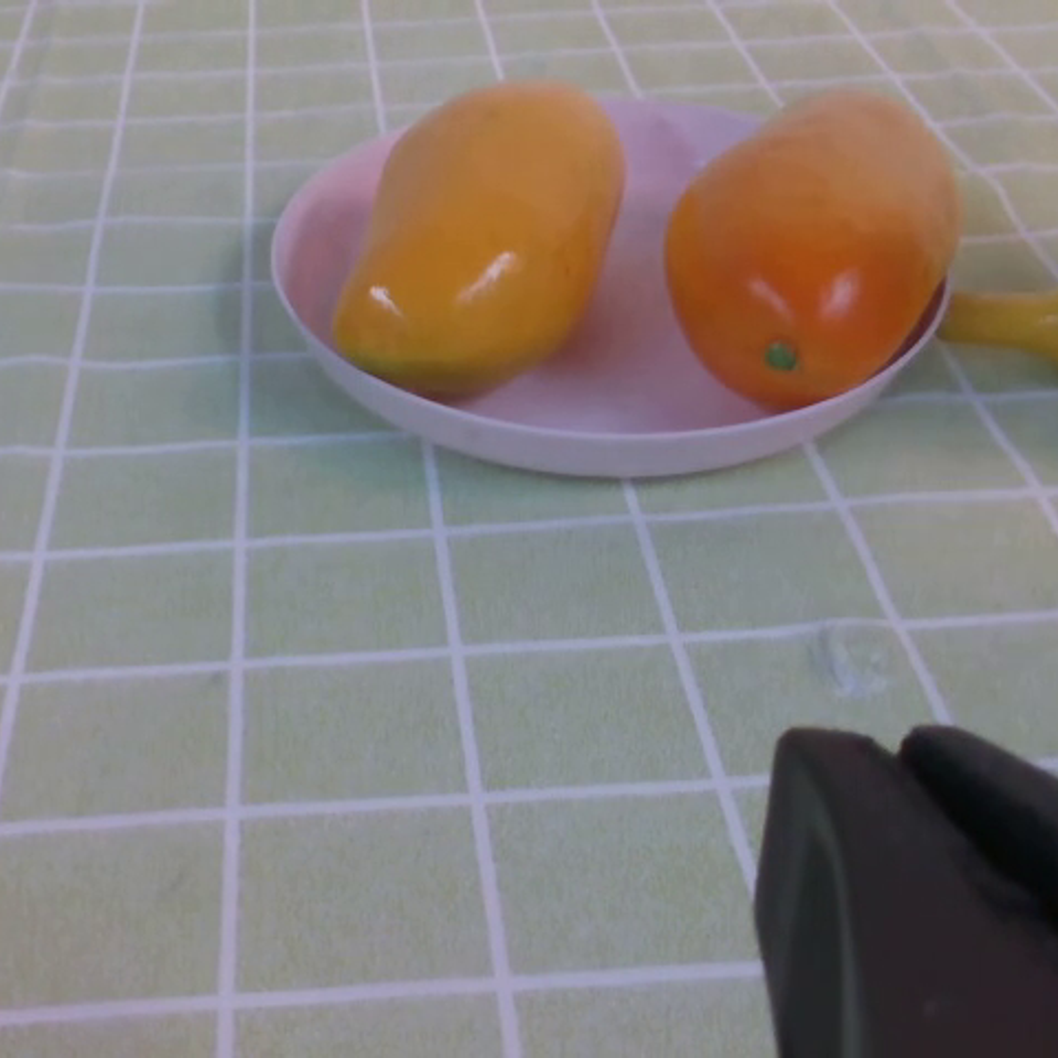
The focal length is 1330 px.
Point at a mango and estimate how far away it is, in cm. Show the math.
Location: (497, 199)
Edges: (376, 199), (597, 274)
Size in pixels = √((597 - 376)² + (274 - 199)²) = 233 px
Physical size ≈ 6.2 cm
Distance = focal length · physical size / size in pixels = 1330 · 6.2 / 233 = 35.4 cm
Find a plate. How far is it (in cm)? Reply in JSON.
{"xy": [624, 402], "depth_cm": 35.7}
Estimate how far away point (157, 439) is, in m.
0.36
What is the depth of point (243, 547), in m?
0.32
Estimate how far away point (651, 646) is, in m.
0.29
